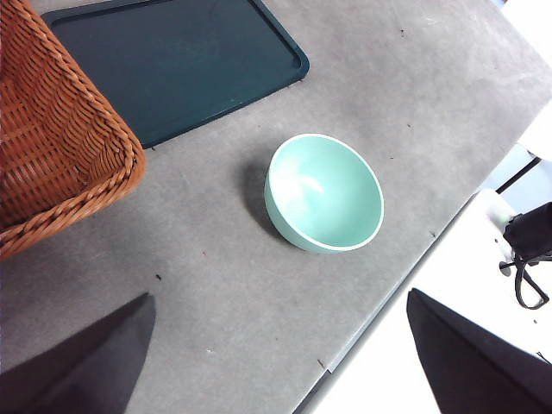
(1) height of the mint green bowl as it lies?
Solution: Its top is 5.0 cm up.
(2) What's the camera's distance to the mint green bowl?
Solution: I'd say 42.2 cm.
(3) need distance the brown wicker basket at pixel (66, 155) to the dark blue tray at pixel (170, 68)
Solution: Best guess: 14.8 cm.
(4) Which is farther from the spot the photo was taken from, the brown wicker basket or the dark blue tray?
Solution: I think the dark blue tray.
